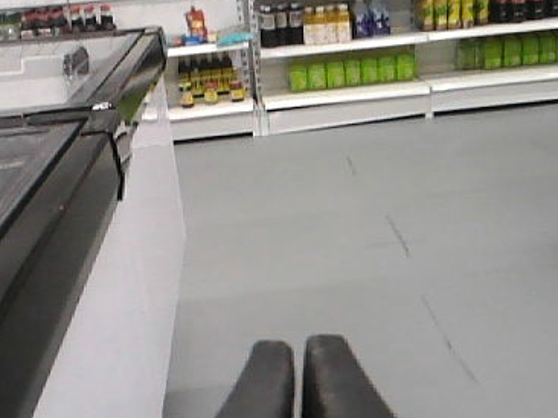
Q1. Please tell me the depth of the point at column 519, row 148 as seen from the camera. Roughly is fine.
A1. 3.4 m.

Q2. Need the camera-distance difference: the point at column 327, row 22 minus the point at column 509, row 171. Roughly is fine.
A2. 0.8 m.

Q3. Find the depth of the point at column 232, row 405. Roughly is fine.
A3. 0.1 m.

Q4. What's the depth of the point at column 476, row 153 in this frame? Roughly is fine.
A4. 3.4 m.

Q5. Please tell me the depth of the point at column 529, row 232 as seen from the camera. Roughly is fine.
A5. 2.5 m.

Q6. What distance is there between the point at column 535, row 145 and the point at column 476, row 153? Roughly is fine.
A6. 0.3 m.

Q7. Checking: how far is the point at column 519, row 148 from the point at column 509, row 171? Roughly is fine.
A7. 0.3 m.

